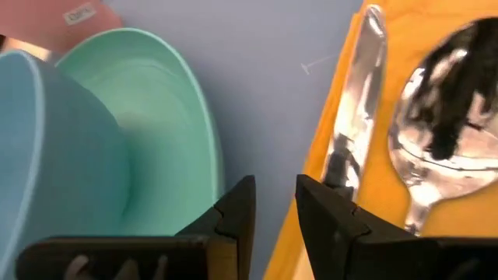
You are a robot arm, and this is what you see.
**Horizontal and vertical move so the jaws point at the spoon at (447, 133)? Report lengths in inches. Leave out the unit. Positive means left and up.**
-3, 1

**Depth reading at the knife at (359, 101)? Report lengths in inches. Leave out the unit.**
5

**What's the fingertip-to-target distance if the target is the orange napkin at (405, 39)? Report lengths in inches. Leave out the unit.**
4

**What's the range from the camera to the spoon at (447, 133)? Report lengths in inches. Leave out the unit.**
4

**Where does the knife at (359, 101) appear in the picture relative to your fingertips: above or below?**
above

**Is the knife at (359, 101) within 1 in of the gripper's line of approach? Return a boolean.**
false

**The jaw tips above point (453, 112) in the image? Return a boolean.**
false

